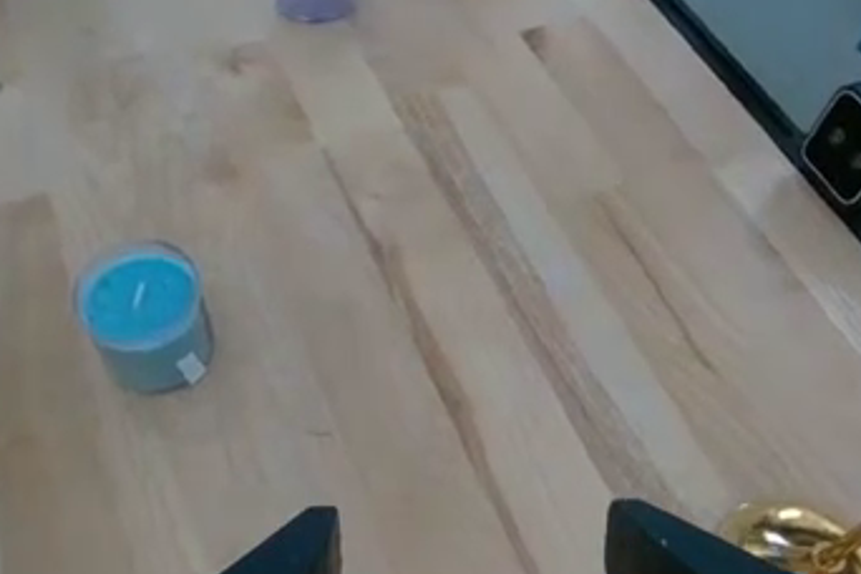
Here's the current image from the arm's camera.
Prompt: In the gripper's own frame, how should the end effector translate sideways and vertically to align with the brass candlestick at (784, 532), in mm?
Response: In the end effector's frame, pointing the fingers straight at the brass candlestick at (784, 532) calls for a shift of 142 mm to the right and 106 mm down.

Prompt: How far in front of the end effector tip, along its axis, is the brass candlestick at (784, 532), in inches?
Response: 7.2 in from the fingertips.

